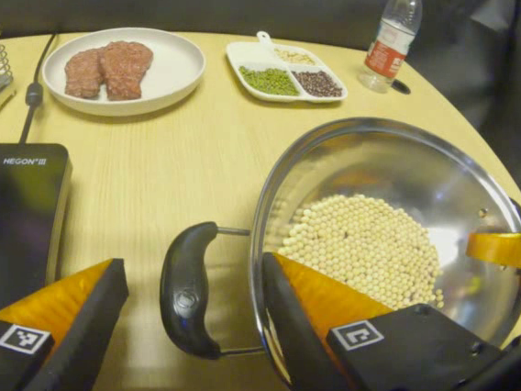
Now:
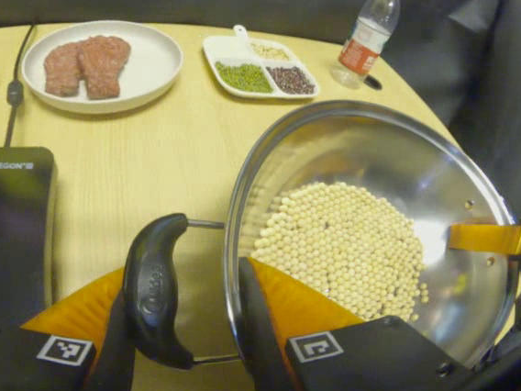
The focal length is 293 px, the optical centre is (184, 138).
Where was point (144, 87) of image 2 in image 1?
[166, 89]
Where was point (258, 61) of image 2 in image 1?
[283, 66]
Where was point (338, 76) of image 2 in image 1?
[365, 81]
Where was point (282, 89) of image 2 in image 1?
[308, 92]
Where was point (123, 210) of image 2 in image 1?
[141, 213]
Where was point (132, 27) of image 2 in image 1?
[154, 34]
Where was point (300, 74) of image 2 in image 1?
[326, 78]
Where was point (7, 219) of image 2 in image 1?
[14, 214]
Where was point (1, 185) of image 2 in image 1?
[11, 181]
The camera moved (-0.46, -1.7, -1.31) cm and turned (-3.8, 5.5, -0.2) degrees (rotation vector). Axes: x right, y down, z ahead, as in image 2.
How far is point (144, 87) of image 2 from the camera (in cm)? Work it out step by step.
In image 1: (166, 89)
Lens distortion: too large to triangulate
Estimated depth ≈ 35.4 cm
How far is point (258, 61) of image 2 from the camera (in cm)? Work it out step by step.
In image 1: (283, 66)
Lens distortion: too large to triangulate
Estimated depth ≈ 42.3 cm
